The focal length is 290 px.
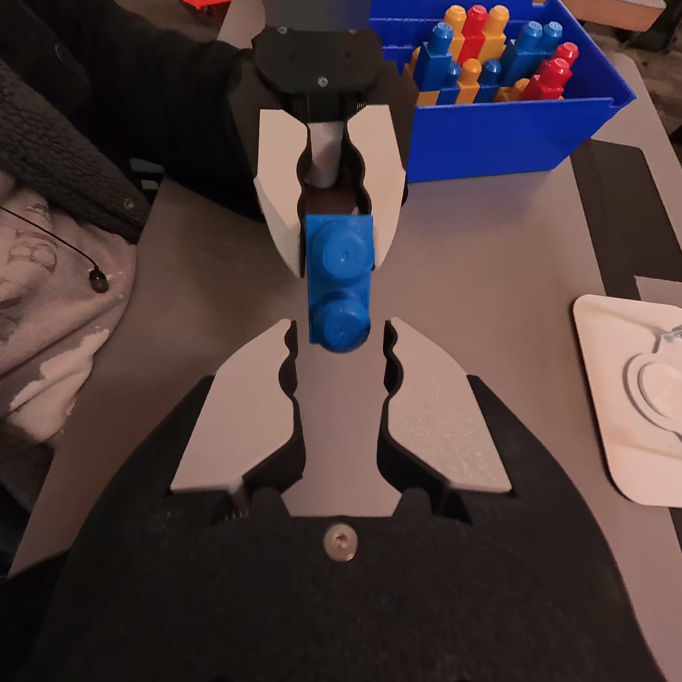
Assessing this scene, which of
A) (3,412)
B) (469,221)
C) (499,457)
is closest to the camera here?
(499,457)

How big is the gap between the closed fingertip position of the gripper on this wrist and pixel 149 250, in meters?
0.28

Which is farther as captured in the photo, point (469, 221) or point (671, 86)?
point (671, 86)

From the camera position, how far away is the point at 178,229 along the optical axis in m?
0.32

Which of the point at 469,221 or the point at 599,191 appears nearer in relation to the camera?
the point at 469,221

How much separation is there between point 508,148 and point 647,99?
426mm

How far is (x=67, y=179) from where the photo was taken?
0.24 meters

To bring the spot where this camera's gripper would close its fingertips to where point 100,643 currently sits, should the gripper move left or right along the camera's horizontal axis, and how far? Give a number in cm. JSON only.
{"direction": "left", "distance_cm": 3.3}

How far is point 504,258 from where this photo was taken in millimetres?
360

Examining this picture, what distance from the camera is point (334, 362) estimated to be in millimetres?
290

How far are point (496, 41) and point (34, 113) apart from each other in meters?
0.52

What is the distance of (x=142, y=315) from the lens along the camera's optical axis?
283 millimetres

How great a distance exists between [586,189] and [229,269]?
51.4 centimetres

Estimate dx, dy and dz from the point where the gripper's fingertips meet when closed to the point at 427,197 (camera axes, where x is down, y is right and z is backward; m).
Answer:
(-0.182, 0.115, -0.235)

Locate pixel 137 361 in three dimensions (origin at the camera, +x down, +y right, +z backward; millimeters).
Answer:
(19, -190, -268)

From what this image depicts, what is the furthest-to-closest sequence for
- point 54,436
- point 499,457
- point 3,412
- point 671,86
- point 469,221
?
point 671,86, point 469,221, point 54,436, point 3,412, point 499,457

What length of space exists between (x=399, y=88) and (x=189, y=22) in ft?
7.76

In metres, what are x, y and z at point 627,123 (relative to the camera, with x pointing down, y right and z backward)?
(-0.370, 0.488, -0.487)

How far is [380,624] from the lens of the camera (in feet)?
0.13

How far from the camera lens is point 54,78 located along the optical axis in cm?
22.6

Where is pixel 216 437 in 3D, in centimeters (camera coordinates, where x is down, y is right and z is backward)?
(2.4, -3.2, -7.2)

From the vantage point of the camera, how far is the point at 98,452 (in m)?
0.24

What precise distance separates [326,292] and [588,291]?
0.39 m

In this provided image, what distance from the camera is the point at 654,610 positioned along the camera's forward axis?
0.25 m

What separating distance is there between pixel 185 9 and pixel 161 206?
2.29 metres

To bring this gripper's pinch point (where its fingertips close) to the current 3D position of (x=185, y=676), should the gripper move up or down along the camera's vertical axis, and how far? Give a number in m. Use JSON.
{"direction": "down", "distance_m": 0.052}
